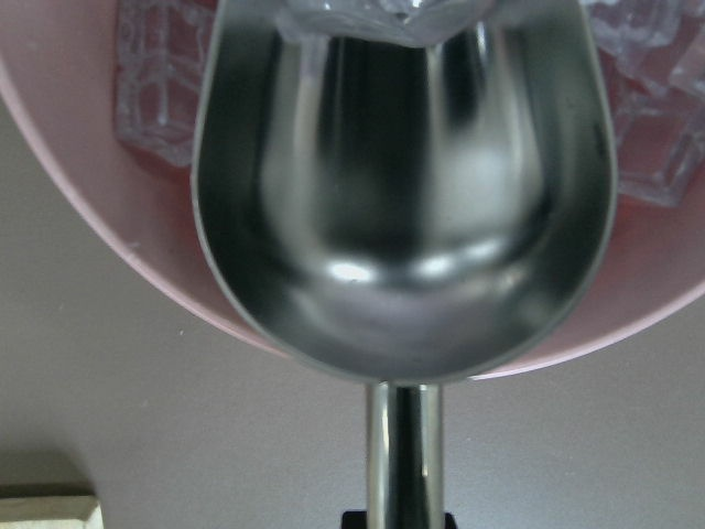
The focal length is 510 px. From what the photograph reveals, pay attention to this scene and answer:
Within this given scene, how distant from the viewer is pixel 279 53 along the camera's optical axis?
0.14 metres

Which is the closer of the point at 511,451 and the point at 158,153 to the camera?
the point at 158,153

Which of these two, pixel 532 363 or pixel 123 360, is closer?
pixel 532 363

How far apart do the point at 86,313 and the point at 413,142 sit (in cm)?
16.2

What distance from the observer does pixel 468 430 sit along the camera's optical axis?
0.818ft

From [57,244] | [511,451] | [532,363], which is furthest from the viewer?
[511,451]

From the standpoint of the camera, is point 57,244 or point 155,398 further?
point 155,398

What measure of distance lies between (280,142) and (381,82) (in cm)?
3.4

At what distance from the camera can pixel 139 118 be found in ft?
0.52

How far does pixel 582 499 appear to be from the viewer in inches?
10.49

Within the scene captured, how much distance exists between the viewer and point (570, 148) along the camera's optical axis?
0.12 meters

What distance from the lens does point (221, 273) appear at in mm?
117

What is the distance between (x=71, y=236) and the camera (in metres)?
0.21

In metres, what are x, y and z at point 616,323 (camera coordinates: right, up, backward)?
(0.075, -0.017, -0.145)

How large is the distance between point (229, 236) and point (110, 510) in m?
0.19

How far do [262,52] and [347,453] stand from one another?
186 millimetres

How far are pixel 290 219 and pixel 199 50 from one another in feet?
0.23

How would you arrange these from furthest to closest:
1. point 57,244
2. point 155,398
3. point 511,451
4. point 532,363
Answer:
1. point 511,451
2. point 155,398
3. point 57,244
4. point 532,363

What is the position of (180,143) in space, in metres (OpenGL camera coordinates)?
(-0.055, 0.038, -0.161)

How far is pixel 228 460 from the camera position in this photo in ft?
0.79

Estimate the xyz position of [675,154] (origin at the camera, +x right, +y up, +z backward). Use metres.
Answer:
(0.101, 0.034, -0.159)

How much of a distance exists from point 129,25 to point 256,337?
0.10 m

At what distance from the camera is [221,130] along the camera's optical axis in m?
0.13
